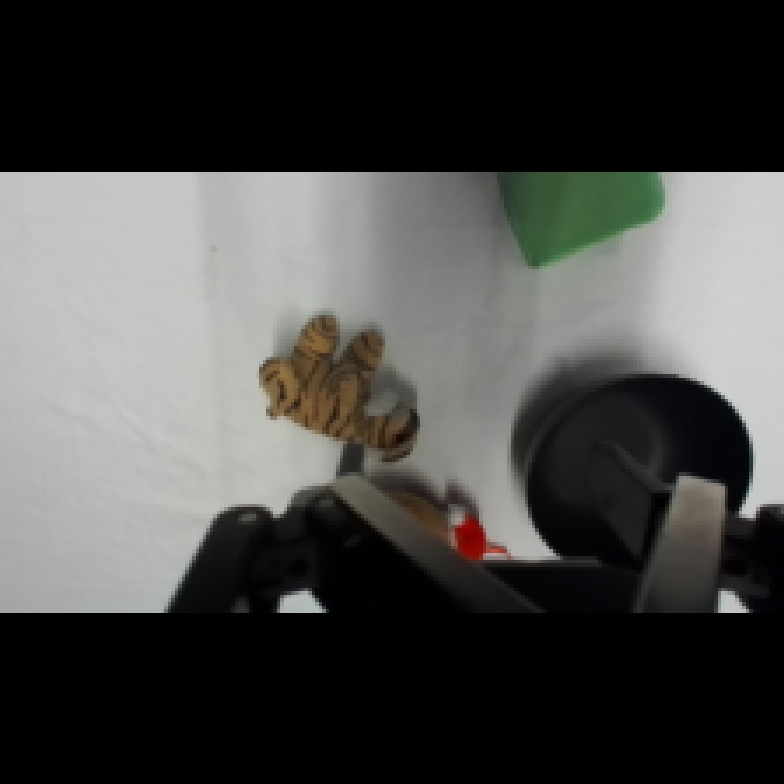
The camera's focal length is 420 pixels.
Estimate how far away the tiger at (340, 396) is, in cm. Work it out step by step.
Real size ≈ 9.6 cm
Edge pixels: (325, 437), (366, 329)
Size in the image = √((366 − 325)² + (437 − 329)²) = 116 px
Depth = focal length × real size ÷ size in the image = 420 × 9.6 ÷ 116 = 34.8 cm
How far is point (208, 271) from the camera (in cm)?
36.2
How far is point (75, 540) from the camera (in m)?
0.43
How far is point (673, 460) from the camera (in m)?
0.39
